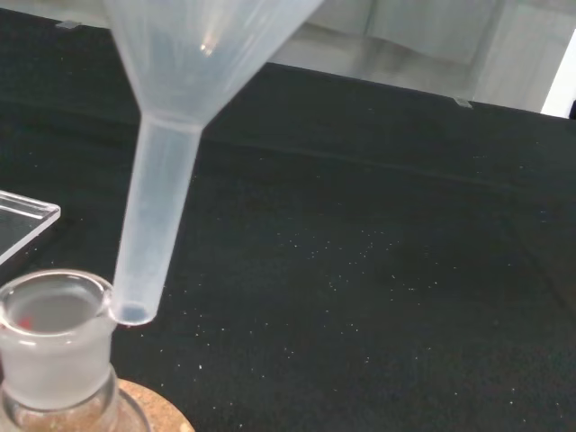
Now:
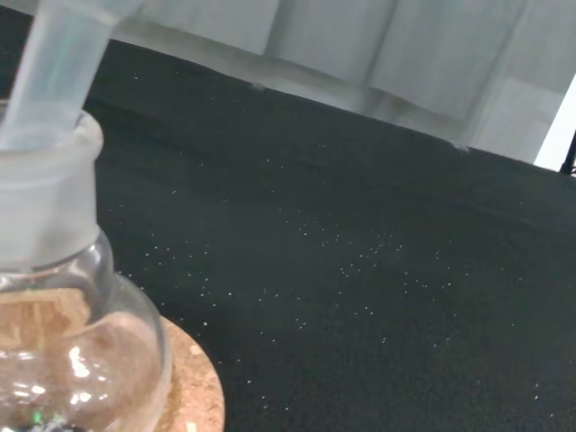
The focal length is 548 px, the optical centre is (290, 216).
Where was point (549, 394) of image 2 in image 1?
[528, 401]
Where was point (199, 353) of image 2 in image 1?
[187, 430]
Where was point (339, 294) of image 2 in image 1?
[329, 315]
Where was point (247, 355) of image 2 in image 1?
[240, 401]
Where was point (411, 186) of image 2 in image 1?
[408, 166]
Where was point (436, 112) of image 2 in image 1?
[441, 58]
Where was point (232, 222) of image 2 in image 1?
[226, 245]
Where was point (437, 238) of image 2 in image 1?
[430, 228]
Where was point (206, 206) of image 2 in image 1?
[201, 229]
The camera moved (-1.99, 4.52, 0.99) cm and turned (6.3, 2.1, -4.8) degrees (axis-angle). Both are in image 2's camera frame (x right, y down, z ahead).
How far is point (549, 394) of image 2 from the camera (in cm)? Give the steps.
Same point in image 1: (528, 401)
Lens distortion: small
Without the rotation = (528, 401) rotated by (-6.3, -2.1, 4.8) degrees = (496, 487)
Disparity in y = 487 − 394 = 93 px
Pixels from centre = 487 − 216 = 271 px
Depth = (focal length × move down − pixels from centre × move ahead) / disparity = (548 × 4.52 − 271 × 0.99) / 93 = (2476.96 − 268.29) / 93 = 2208.67 / 93 = 23.7 cm
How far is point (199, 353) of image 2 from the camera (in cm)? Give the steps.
Same point in image 1: (187, 430)
Lens distortion: small
Without the rotation = (187, 430) rotated by (-6.3, -2.1, 4.8) degrees = (139, 494)
Disparity in y = 494 − 353 = 141 px
Pixels from centre = 494 − 216 = 278 px
Depth = (focal length × move down − pixels from centre × move ahead) / disparity = (548 × 4.52 − 278 × 0.99) / 141 = (2476.96 − 275.22) / 141 = 2201.74 / 141 = 15.6 cm
